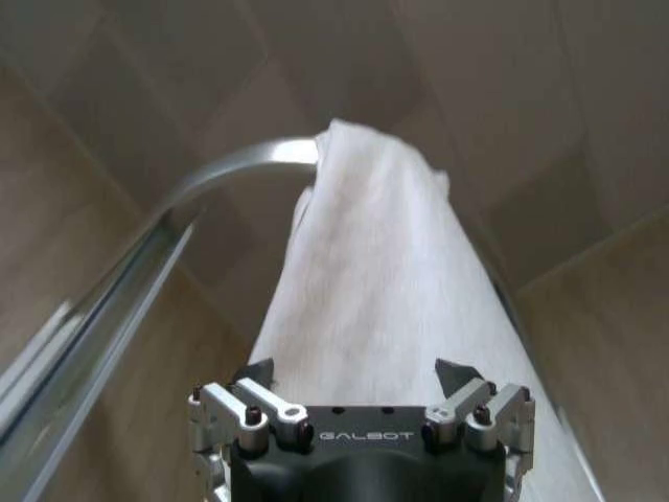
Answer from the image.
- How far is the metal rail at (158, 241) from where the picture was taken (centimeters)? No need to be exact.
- 60 cm
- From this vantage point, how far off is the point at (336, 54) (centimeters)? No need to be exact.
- 86 cm
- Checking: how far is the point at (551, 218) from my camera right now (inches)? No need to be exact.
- 40 in
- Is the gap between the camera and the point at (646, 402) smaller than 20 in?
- no
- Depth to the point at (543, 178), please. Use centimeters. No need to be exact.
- 97 cm
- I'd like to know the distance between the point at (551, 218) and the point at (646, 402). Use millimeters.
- 423 mm
